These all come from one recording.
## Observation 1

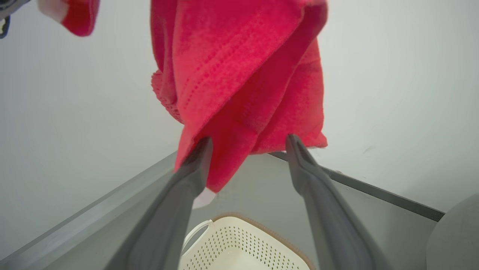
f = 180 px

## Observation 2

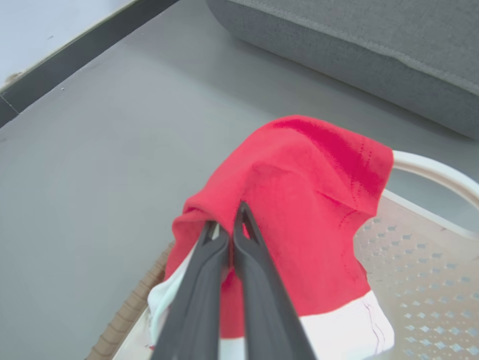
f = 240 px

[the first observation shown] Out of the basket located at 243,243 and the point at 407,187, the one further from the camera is the point at 407,187.
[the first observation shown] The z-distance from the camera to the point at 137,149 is 0.763 m.
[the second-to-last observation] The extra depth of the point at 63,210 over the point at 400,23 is 0.169 m.
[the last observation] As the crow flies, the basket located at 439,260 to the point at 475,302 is 0.037 m.
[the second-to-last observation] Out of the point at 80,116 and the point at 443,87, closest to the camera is the point at 443,87.
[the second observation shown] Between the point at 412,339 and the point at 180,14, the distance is 0.712 m.
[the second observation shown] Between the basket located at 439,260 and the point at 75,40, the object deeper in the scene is the point at 75,40.
